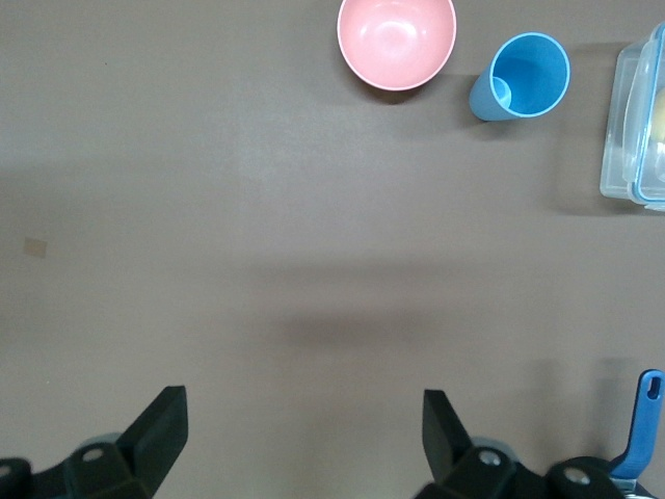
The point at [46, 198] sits 52.9 cm from the camera.
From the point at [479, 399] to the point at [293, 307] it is 30.1 cm.
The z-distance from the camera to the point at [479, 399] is 57.8 cm.
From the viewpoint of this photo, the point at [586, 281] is 55.2 cm away.
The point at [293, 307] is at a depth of 55.4 cm.
